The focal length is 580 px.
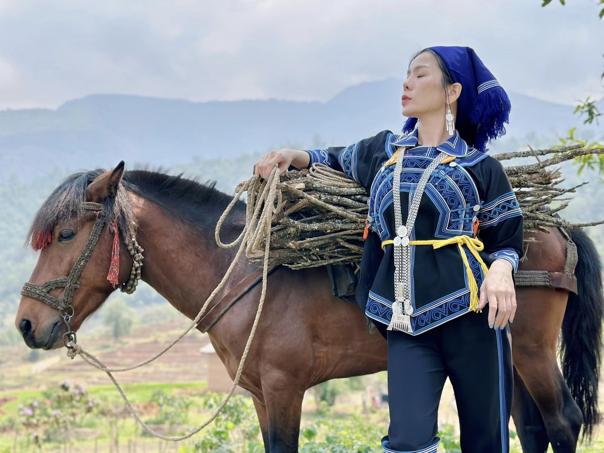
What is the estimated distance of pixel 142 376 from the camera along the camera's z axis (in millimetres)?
39812

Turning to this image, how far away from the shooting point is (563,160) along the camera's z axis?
285 centimetres

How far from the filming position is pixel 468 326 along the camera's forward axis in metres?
2.05

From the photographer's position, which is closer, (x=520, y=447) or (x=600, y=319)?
(x=600, y=319)

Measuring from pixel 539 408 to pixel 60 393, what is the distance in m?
8.10

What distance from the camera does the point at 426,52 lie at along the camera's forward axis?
2.27 metres

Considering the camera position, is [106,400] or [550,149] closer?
[550,149]

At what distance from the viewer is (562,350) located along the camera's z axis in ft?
11.7

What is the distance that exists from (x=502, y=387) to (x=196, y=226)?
1.67 metres

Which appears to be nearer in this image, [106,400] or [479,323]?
[479,323]

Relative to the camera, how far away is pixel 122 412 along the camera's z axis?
2025 cm

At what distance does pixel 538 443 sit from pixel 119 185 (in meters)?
2.77

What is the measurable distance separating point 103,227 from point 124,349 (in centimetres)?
4514

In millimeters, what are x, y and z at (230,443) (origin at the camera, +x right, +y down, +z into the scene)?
(-676, 2038, 5449)

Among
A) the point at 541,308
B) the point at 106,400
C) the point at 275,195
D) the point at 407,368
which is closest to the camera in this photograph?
the point at 407,368

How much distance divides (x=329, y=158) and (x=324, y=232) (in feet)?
1.19

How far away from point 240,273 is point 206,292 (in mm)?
196

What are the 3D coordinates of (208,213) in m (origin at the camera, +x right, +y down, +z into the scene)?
(-0.50, -0.07, 3.08)

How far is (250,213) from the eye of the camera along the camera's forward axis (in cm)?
266

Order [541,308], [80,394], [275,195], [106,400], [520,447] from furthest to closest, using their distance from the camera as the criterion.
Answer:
[106,400]
[80,394]
[520,447]
[541,308]
[275,195]

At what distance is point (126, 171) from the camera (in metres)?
3.08

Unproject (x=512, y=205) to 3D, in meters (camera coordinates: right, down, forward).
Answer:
(0.78, -0.08, 2.15)

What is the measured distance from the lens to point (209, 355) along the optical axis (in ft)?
89.6
